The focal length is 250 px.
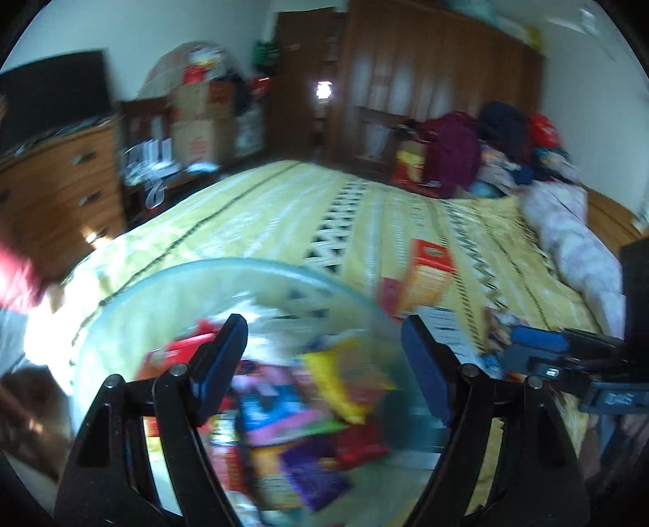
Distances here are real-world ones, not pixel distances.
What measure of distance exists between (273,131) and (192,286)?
8.199ft

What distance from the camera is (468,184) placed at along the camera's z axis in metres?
1.444

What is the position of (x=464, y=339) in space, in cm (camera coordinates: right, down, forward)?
(17.8, 10.0, 25.9)

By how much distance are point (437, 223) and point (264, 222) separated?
0.681 meters

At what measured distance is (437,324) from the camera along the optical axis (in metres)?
0.278

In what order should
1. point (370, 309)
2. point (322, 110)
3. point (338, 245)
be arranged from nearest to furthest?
1. point (370, 309)
2. point (338, 245)
3. point (322, 110)

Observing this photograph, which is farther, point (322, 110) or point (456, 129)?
point (322, 110)

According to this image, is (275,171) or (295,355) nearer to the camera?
(295,355)

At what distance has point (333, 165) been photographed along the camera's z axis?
6.686 feet

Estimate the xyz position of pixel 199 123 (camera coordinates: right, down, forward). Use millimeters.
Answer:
(-740, -821, 1232)

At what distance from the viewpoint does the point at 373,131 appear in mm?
1781

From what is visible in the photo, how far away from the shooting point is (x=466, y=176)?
1.415m

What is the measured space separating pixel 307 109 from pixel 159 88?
1.408m

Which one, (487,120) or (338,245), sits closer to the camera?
(338,245)

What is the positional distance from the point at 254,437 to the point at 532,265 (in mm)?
1096

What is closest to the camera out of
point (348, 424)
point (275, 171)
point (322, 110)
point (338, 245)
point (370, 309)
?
point (348, 424)

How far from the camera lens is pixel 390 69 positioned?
1.527 meters

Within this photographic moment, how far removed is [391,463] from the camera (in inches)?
6.10

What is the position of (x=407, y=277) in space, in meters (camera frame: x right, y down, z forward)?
(0.147, 0.032, 0.402)

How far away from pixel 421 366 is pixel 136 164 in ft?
4.876

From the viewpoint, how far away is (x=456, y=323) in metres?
0.285

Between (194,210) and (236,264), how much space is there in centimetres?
43.4

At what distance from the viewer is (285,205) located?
2.544 ft
